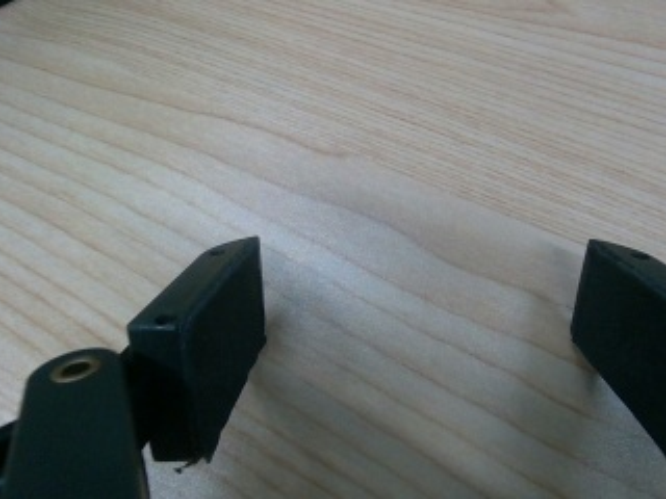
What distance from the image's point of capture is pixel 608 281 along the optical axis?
0.252 feet

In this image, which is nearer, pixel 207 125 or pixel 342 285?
pixel 342 285

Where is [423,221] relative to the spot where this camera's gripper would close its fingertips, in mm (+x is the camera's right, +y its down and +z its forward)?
(5, -14, 6)

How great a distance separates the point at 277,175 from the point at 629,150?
0.334 feet

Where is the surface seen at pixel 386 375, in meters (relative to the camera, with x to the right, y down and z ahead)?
(0.012, 0.028, 0.099)

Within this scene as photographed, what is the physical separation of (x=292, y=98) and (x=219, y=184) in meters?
0.038

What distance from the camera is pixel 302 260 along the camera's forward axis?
0.376 ft

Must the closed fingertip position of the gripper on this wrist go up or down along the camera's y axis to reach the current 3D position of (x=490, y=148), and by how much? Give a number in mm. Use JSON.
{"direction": "up", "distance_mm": 36}

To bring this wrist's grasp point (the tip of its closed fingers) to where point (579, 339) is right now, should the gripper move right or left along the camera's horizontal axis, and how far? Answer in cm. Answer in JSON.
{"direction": "right", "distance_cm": 3.5}

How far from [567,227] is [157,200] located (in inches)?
4.33

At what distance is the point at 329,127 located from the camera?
137 mm

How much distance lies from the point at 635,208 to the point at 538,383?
5.8 centimetres

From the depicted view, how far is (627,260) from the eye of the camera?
74 mm

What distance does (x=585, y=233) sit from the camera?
4.39 inches

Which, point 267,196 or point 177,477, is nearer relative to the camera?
point 177,477

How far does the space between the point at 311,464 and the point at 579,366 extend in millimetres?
61

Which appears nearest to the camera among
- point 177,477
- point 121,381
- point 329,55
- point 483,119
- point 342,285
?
point 121,381

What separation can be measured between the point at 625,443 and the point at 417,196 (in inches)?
2.92

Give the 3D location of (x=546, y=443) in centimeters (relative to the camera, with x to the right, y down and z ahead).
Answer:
(4.4, 4.0, 8.8)

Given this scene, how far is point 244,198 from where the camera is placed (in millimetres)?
126

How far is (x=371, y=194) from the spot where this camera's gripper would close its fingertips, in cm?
2.6

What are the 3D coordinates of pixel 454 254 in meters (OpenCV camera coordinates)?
(0.031, 0.001, 0.112)

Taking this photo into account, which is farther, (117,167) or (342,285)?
(117,167)

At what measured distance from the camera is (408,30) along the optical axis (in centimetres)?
15.7

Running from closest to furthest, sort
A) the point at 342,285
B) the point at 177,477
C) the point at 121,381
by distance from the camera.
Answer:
the point at 121,381 < the point at 177,477 < the point at 342,285

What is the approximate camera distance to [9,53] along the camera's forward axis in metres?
0.166

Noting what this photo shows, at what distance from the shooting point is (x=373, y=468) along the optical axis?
0.294 feet
